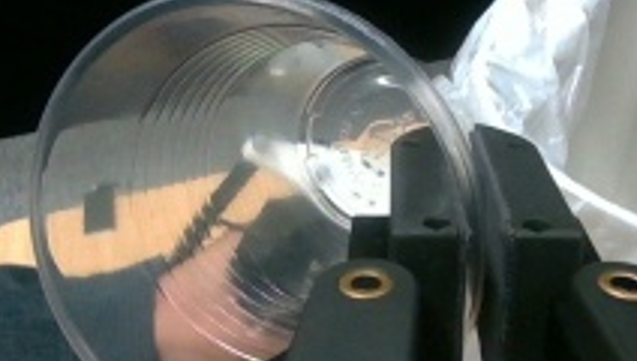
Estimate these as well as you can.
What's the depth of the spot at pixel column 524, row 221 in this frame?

3.1 inches, roughly.

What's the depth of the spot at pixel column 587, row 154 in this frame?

11.4 inches, roughly.

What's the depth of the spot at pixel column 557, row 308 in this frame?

2.9 inches, roughly.

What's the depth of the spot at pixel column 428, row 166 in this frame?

3.8 inches, roughly.

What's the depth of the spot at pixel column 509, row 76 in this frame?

6.9 inches, roughly.

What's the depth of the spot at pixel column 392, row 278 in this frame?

2.9 inches, roughly.

